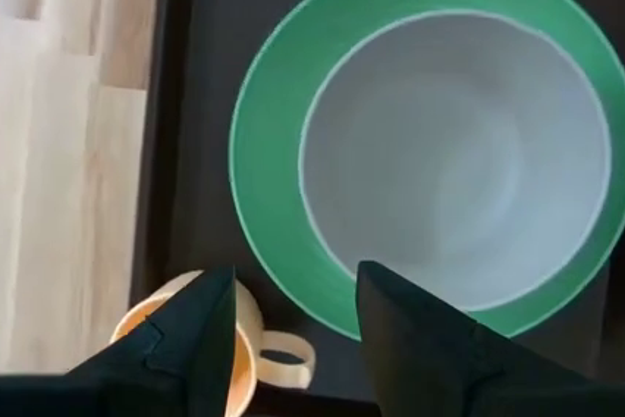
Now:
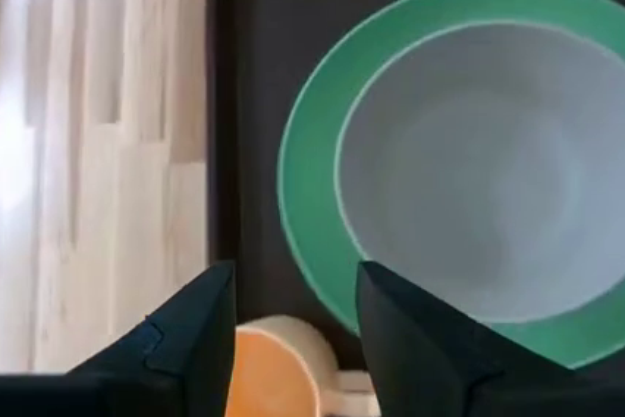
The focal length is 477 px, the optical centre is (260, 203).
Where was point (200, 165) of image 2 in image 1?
[137, 94]
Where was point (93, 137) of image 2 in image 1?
[1, 34]
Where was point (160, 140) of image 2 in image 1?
[89, 53]
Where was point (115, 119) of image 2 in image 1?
[32, 16]
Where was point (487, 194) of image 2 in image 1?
[432, 174]
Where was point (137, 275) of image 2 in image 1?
[49, 205]
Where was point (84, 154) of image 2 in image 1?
out of view
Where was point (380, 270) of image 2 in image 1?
on the gripper
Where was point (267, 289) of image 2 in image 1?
[199, 238]
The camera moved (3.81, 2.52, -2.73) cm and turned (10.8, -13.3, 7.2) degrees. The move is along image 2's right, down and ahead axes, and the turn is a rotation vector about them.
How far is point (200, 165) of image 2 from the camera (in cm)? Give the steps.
In image 1: (137, 94)
Lens distortion: small
Without the rotation = (137, 94) rotated by (-10.8, 13.3, -7.2) degrees = (245, 196)
Shift in x = 245 − 200 = 45 px
Pixels from centre = 245 − 260 = -15 px
Depth = (focal length × move right − pixels from centre × move ahead) / shift = (477 × 3.81 − (-15) × (-2.73)) / 45 = (1817.37 − 40.95) / 45 = 1776.42 / 45 = 39.5 cm
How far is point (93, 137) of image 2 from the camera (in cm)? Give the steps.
In image 1: (1, 34)
Lens distortion: small
Without the rotation = (1, 34) rotated by (-10.8, 13.3, -7.2) degrees = (126, 163)
Shift in x = 126 − 93 = 33 px
Pixels from centre = 126 − 260 = -134 px
Depth = (focal length × move right − pixels from centre × move ahead) / shift = (477 × 3.81 − (-134) × (-2.73)) / 33 = (1817.37 − 365.82) / 33 = 1451.55 / 33 = 44.0 cm
